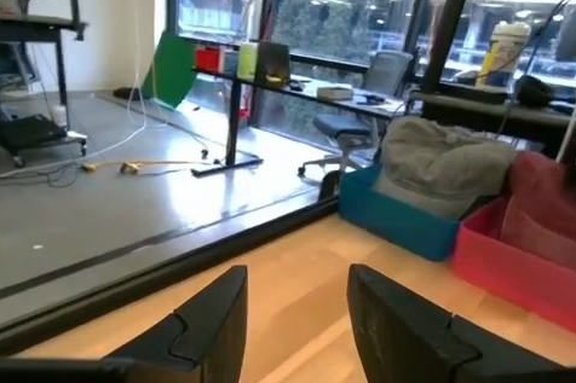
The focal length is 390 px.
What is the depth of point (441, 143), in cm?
61.0
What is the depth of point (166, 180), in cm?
287.2
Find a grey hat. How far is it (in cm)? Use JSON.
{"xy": [444, 149], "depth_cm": 60.1}
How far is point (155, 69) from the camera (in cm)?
470.5
